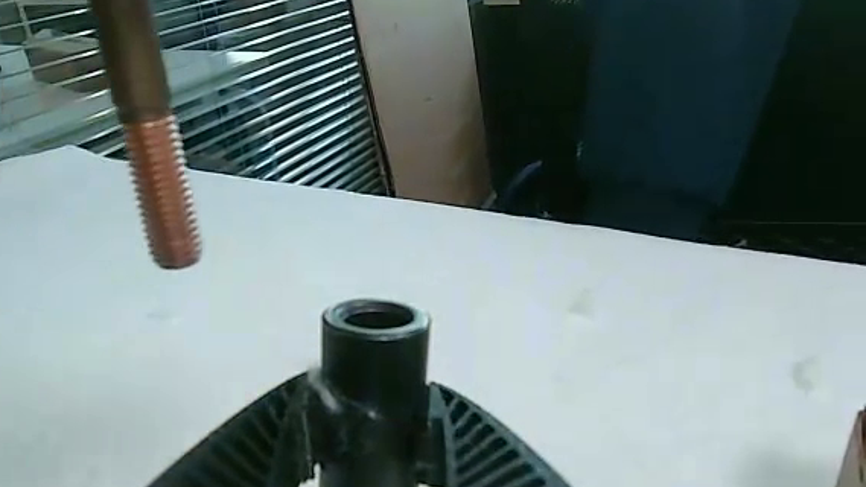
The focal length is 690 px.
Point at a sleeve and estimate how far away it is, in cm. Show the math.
Position in the image: (375, 393)
Edge pixels: (308, 409), (428, 409)
Apparent span = 428 − 308 = 120 px
Actual span ≈ 2.3 cm
Depth = focal length × actual span / apparent span = 690 × 2.3 / 120 = 13.2 cm
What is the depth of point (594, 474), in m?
0.271
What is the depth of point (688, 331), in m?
0.344
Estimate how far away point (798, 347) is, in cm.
32.5
